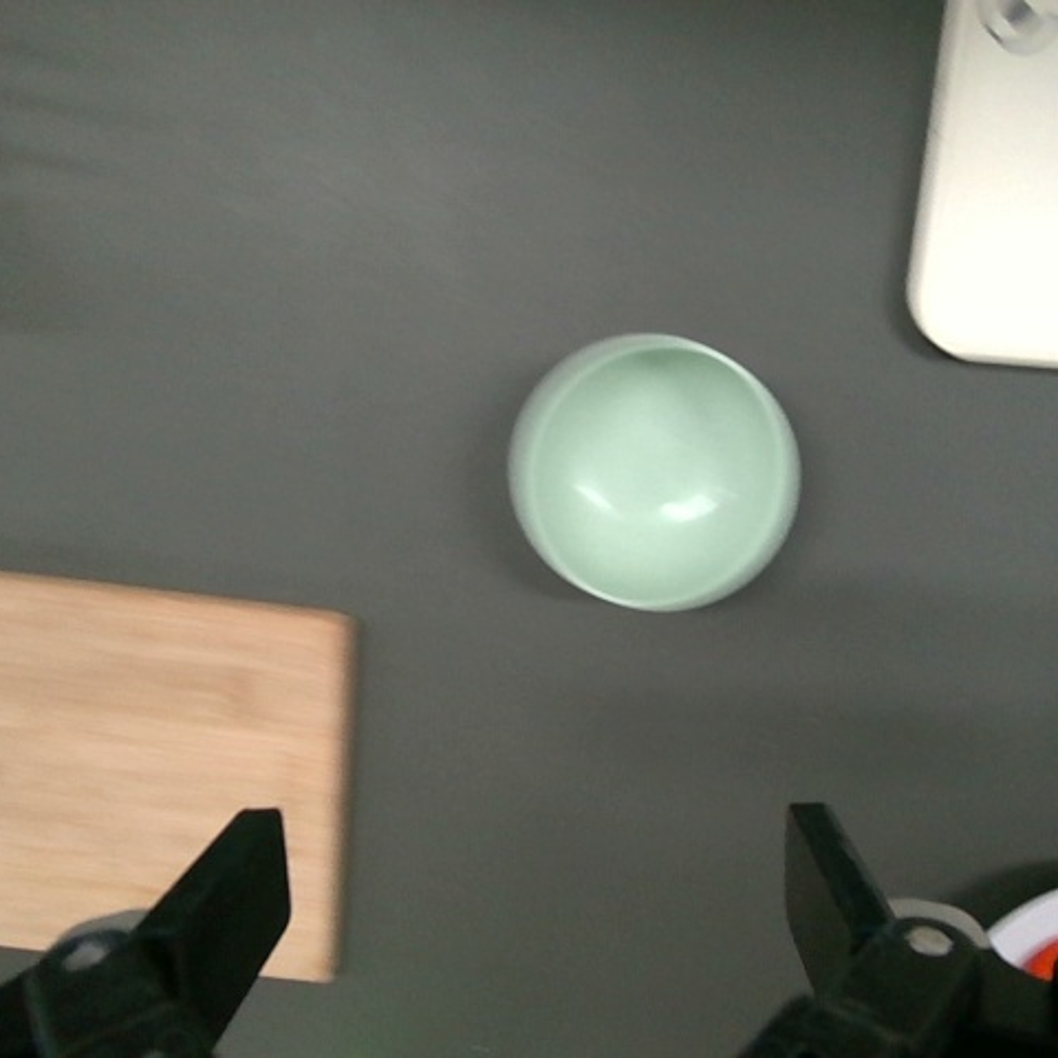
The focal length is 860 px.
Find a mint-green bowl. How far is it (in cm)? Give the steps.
Location: (653, 468)
Opposite edges: (593, 595), (715, 351)
Apparent span = √((715 - 593)² + (595 - 351)²) = 273 px
True span ≈ 13.6 cm
Distance from the camera = focal length · true span / apparent span = 860 · 13.6 / 273 = 42.8 cm
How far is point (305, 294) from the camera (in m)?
0.46
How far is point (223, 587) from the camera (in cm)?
49.6
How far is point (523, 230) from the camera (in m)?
0.46
